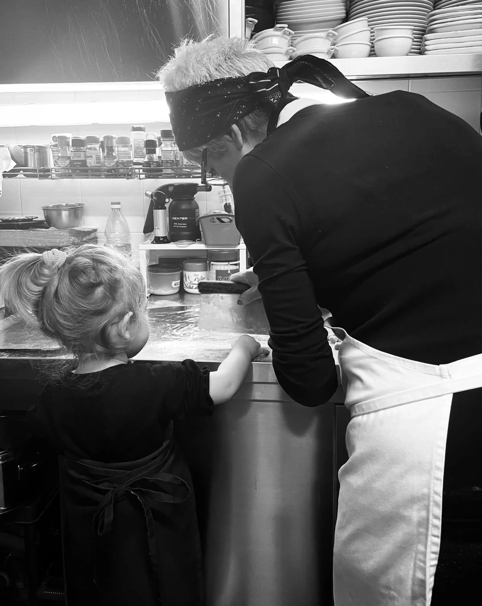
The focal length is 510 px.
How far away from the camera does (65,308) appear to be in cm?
94

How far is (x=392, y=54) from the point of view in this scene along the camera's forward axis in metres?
1.57

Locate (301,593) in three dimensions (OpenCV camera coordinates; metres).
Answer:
(0.14, 0.70, 1.23)

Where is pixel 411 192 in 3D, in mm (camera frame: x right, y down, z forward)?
(243, -158, 730)

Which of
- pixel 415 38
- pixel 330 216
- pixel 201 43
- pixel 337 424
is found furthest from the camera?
pixel 415 38

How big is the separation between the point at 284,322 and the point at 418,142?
0.33 metres

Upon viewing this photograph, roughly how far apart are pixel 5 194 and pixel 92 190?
0.36m

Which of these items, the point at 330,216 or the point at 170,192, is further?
the point at 170,192

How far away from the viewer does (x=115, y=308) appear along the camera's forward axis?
96cm

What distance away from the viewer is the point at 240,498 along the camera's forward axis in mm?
1209

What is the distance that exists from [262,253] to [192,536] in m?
0.63

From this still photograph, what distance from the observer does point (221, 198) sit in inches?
77.4

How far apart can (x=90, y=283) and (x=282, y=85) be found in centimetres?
49

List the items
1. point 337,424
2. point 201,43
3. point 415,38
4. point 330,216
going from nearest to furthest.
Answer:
point 330,216, point 201,43, point 337,424, point 415,38

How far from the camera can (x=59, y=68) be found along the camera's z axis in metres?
1.48

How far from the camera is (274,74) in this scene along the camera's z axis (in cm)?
84

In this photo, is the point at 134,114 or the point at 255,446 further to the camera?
the point at 134,114

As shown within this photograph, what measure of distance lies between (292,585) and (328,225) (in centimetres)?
93

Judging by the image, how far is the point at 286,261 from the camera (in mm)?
741

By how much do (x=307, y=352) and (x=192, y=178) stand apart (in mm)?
1073

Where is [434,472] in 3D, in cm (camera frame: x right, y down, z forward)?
(28, 25, 74)

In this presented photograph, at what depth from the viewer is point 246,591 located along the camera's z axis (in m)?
1.25
